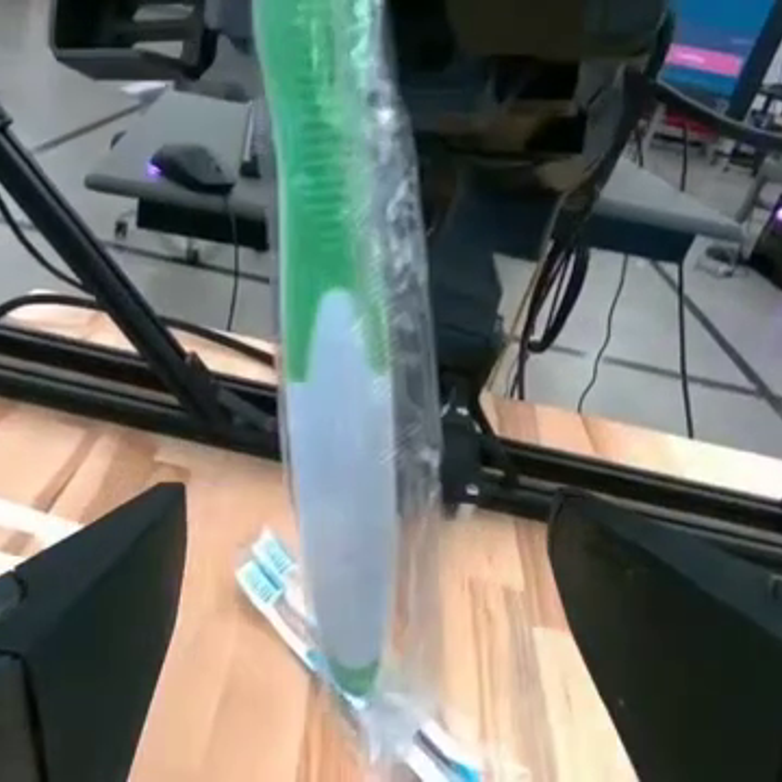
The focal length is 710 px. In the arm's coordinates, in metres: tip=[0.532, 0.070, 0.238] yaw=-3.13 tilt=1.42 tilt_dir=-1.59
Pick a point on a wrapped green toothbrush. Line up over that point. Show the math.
Wrapped green toothbrush: at (337, 370)
Spot straight below the gripper: (371, 513)
Error right in the picture ~ -0.011 m
Error up in the picture ~ -0.008 m, after correcting for the viewing angle (in raw pixels, the point is above the landing spot)
Picture right, in the arm's axes = (cos(yaw), sin(yaw)) = (cos(-3.13), sin(-3.13)) = (-1.000, -0.012)
Picture up, in the arm's axes = (-sin(yaw), cos(yaw)) = (0.012, -1.000)
Move = error right * picture right + error up * picture up = -0.011 * (-1.000, -0.012) + (-0.008) * (0.012, -1.000) = (0.011, 0.008) m
Target = tip + move = (0.532, 0.070) + (0.011, 0.008) = (0.543, 0.078) m
Length of the move = sqrt(0.011**2 + 0.008**2) = 0.014 m
Lined up before moving (within 0.02 m)? 0.014 < 0.02, so yes
